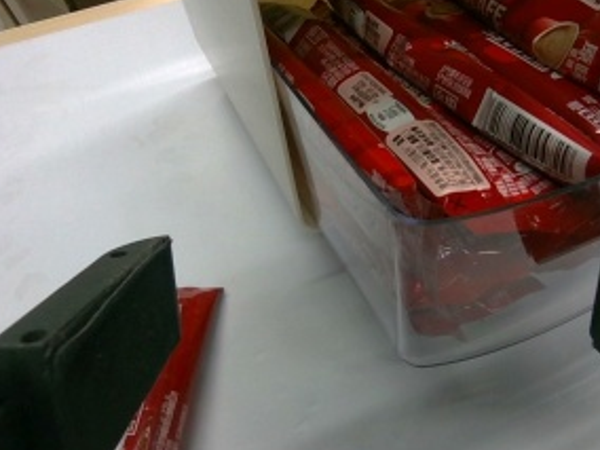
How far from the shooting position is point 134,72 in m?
0.292

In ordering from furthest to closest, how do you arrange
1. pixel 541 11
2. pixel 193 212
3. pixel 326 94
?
pixel 193 212
pixel 541 11
pixel 326 94

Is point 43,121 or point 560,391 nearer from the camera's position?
point 560,391

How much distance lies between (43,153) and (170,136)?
0.068m

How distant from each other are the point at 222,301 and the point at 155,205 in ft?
0.210

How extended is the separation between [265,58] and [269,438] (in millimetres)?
106

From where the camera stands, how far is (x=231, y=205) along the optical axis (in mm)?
201

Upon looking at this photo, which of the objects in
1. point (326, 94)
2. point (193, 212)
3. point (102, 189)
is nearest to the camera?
point (326, 94)

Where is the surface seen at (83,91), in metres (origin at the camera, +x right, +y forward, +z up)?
(-0.128, 0.286, 0.080)

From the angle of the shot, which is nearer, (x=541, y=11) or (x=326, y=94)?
(x=326, y=94)

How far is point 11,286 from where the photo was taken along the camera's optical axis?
0.637ft

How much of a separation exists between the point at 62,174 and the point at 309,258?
139 millimetres

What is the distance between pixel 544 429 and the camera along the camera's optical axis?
12.2cm

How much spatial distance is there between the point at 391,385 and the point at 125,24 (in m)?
0.317

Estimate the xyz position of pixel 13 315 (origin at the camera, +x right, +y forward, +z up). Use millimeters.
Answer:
(-107, 184, -34)

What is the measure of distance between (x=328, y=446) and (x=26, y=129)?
9.44 inches

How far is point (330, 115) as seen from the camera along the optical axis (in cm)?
11.3

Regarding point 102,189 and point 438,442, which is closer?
point 438,442

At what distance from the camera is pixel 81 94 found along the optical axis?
0.937 feet

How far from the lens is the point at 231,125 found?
0.239 m

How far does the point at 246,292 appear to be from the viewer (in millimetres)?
171

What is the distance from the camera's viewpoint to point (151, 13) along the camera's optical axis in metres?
0.347

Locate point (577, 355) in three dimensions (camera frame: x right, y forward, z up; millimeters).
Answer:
(86, 133, -40)
